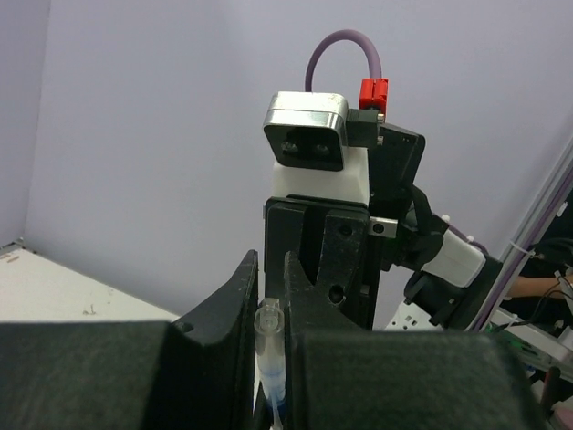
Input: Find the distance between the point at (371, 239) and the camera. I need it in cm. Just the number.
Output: 20.5
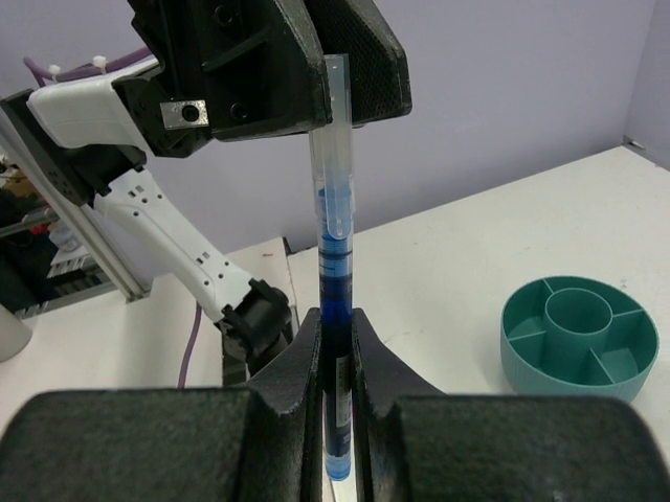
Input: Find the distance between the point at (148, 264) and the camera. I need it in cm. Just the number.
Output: 78.5
